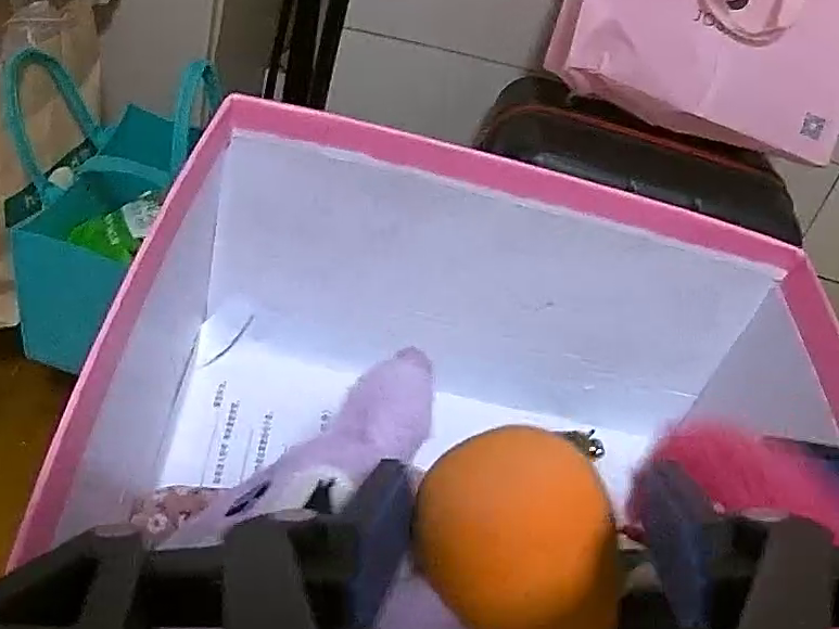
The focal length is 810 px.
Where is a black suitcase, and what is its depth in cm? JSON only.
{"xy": [640, 153], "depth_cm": 83.4}
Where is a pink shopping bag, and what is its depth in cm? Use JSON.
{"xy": [719, 11], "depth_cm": 78.8}
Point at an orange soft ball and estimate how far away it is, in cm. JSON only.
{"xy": [515, 548], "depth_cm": 13.2}
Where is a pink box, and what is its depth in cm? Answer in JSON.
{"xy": [511, 169], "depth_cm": 25.6}
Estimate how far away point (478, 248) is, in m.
0.274
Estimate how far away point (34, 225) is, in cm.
73.6
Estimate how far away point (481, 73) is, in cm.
95.3
